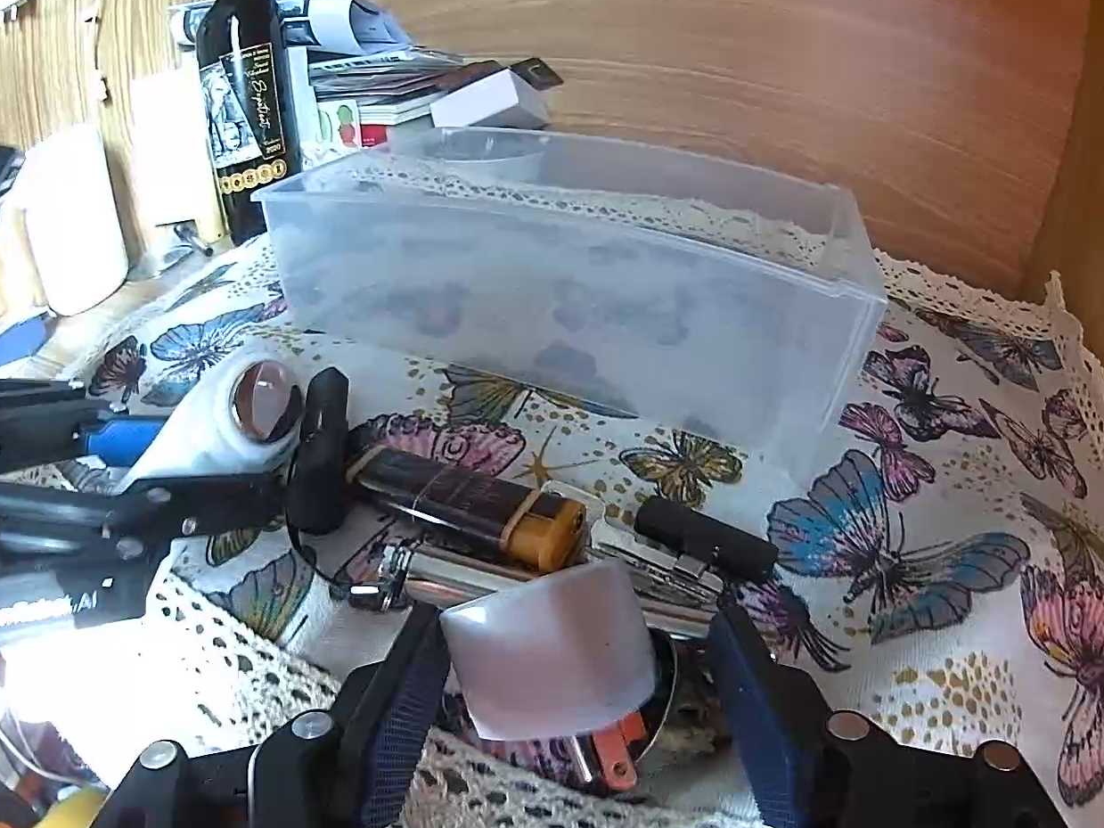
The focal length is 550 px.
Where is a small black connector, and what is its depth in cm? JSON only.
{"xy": [705, 538], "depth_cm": 15.7}
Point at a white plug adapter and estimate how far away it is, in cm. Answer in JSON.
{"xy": [548, 650], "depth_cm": 9.8}
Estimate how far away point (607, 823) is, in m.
0.097
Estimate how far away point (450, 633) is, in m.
0.102
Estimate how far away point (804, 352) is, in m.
0.155
